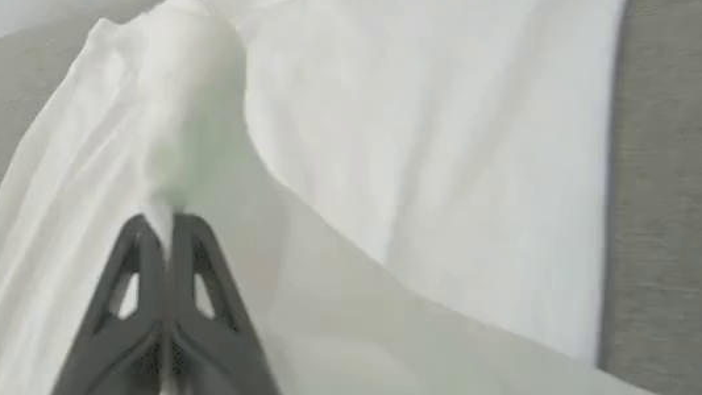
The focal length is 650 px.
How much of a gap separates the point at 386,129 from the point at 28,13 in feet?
2.160

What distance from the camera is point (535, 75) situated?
0.923ft

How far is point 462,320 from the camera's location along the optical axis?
0.230m

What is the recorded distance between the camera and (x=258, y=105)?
0.338 meters

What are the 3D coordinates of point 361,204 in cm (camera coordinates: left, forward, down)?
(-0.3, 27.7, 0.3)

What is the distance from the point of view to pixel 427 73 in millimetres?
306

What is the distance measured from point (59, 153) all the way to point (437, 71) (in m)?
0.241

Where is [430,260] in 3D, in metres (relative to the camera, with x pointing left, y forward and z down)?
(-0.027, 0.253, 0.022)

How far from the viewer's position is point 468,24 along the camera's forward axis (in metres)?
0.314

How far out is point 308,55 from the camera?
345 mm

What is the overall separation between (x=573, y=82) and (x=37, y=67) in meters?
0.407

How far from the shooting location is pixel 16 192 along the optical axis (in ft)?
1.244

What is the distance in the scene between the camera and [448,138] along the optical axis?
0.919ft

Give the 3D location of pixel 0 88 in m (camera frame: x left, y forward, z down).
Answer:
(0.294, 0.500, -0.091)

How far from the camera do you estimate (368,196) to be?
279mm
